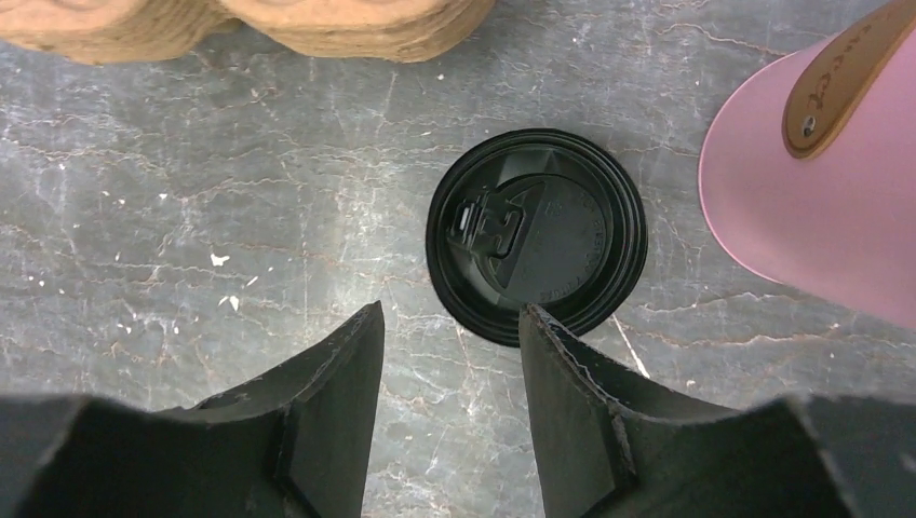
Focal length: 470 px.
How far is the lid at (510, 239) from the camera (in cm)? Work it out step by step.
Physical span ~ 9.4 cm
Opposite edges: (427, 255), (643, 214)
Span in pixels = sqrt((643 - 427)**2 + (255 - 214)**2) = 220 px
Depth = focal length * physical span / span in pixels = 470 * 9.4 / 220 = 20.1 cm
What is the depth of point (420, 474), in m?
0.260
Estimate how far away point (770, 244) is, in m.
0.171
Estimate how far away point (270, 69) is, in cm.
23.6
